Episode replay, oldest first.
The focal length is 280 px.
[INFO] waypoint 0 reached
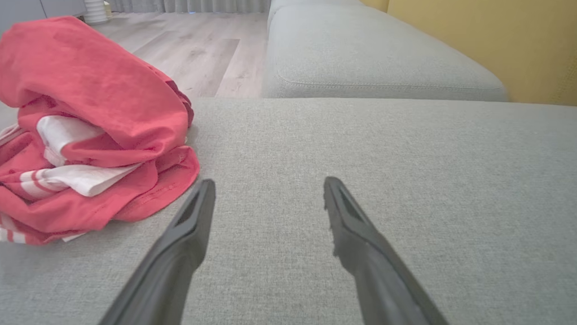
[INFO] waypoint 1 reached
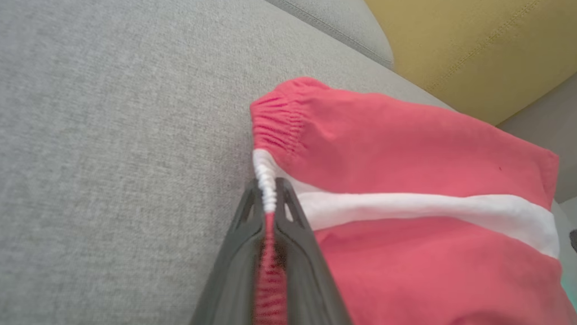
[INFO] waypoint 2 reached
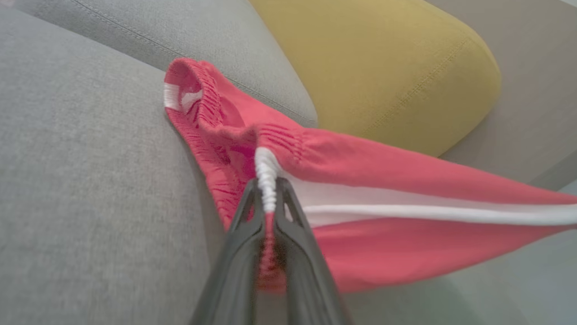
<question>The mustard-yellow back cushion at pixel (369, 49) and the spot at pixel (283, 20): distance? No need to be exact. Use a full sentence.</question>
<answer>The straight-line distance between the mustard-yellow back cushion at pixel (369, 49) and the spot at pixel (283, 20) is 0.45 meters.</answer>
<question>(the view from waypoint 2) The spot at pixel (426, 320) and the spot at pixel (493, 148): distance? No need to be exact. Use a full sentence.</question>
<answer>Going straight from the spot at pixel (426, 320) to the spot at pixel (493, 148) covers 0.63 meters.</answer>
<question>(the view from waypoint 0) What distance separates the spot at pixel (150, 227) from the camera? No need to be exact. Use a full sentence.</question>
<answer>From the lens, the spot at pixel (150, 227) is about 0.22 meters away.</answer>
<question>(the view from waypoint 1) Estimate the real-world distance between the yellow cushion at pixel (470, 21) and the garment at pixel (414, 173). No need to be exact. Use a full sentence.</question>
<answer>The yellow cushion at pixel (470, 21) and the garment at pixel (414, 173) are 0.58 meters apart.</answer>
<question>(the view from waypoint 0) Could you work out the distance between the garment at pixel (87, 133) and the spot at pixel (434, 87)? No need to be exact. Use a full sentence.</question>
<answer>As the crow flies, the garment at pixel (87, 133) to the spot at pixel (434, 87) is 0.64 meters.</answer>
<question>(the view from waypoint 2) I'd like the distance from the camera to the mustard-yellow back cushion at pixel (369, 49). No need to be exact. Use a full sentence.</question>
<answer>The mustard-yellow back cushion at pixel (369, 49) sits 0.66 meters from the camera.</answer>
